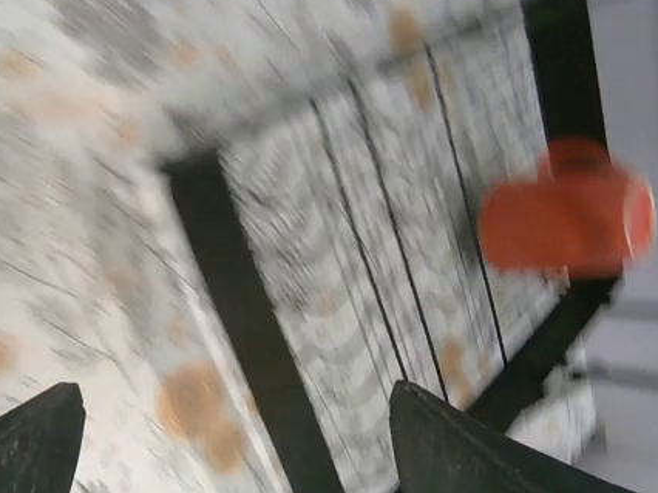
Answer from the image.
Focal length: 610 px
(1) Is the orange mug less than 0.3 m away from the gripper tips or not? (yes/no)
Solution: No.
